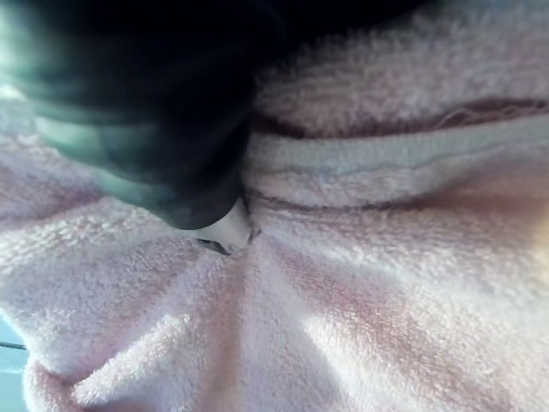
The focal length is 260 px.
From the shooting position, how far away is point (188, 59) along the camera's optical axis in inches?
1.91

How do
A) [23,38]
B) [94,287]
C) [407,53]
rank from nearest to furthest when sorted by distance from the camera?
[23,38]
[407,53]
[94,287]

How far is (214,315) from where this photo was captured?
9.8cm

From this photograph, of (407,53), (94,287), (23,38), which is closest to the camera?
(23,38)

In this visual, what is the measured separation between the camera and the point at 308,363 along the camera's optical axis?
0.324 ft

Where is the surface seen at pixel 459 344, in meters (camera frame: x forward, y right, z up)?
(0.091, 0.068, -0.046)

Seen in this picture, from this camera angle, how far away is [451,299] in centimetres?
8.9

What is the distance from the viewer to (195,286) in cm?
9.5

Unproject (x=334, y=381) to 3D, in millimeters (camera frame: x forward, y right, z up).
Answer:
(97, 25, -62)

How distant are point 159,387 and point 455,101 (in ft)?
0.455

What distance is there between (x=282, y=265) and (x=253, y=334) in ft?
0.100

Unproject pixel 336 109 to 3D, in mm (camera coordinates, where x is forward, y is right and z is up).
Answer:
(77, 21, 32)

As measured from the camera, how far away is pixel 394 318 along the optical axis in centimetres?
9.1

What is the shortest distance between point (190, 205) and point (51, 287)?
2.32 inches

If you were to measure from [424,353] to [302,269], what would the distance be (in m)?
0.051

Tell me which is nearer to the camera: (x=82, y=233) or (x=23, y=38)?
(x=23, y=38)

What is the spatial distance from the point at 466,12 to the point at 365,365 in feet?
0.354

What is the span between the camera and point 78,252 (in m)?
0.081

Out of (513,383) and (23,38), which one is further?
(513,383)

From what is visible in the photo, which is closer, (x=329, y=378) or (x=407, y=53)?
(x=407, y=53)

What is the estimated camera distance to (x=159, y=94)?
48 mm

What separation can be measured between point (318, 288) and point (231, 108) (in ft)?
0.218

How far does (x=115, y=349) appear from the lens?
97 millimetres
